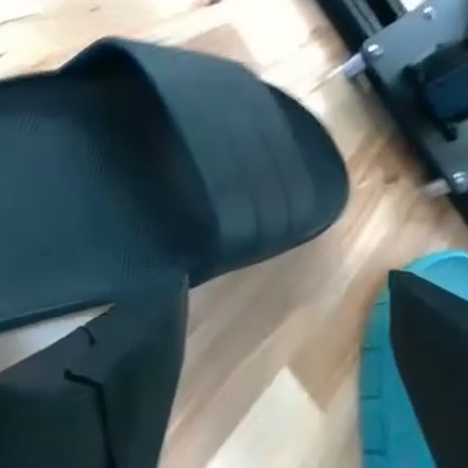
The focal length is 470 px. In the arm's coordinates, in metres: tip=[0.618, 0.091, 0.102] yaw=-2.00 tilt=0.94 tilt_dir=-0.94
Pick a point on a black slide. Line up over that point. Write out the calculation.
Black slide: pixel (3, 202)
Where the gripper would land: (124, 352)
Error right in the picture: about -0.059 m
Error up in the picture: about 0.041 m
Picture right, in the arm's axes = (cos(yaw), sin(yaw)) = (cos(-2.00), sin(-2.00)) = (-0.416, -0.909)
Picture up, in the arm's axes = (-sin(yaw), cos(yaw)) = (0.909, -0.416)
Move = error right * picture right + error up * picture up = -0.059 * (-0.416, -0.909) + 0.041 * (0.909, -0.416) = (0.062, 0.037) m
New position = tip + move = (0.618, 0.091) + (0.062, 0.037) = (0.680, 0.128) m
Length of the move = sqrt(0.062^2 + 0.037^2) = 0.072 m
Lined up already (within 0.02 m)? 0.072 >= 0.02, so no
